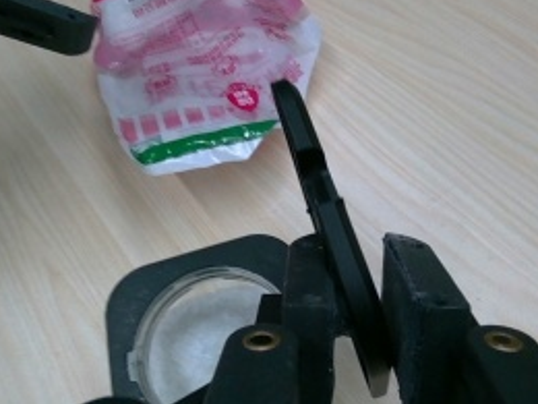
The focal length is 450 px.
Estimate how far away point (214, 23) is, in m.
0.306
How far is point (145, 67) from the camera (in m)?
0.293
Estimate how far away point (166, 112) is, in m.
0.262
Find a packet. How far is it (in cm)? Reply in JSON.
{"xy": [195, 50], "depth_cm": 30.1}
